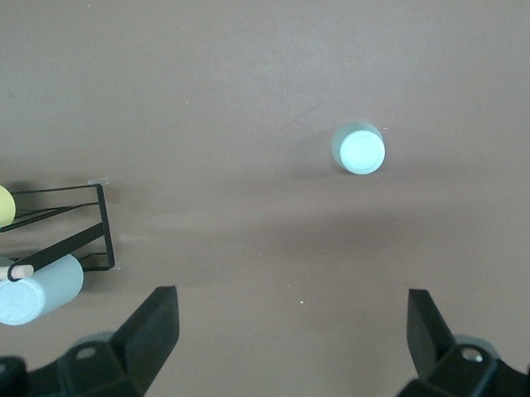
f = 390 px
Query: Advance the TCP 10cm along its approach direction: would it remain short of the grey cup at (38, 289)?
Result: Yep
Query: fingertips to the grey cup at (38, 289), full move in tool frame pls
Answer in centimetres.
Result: 30.9cm left, 12.2cm down, 26.5cm forward
